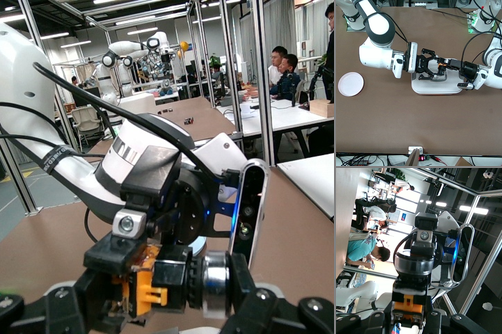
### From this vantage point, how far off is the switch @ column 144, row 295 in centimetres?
15.2 cm

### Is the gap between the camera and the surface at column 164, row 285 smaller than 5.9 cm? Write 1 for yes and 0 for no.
0

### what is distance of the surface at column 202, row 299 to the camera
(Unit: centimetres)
14.7 cm

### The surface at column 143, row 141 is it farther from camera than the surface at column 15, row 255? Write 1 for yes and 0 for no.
0

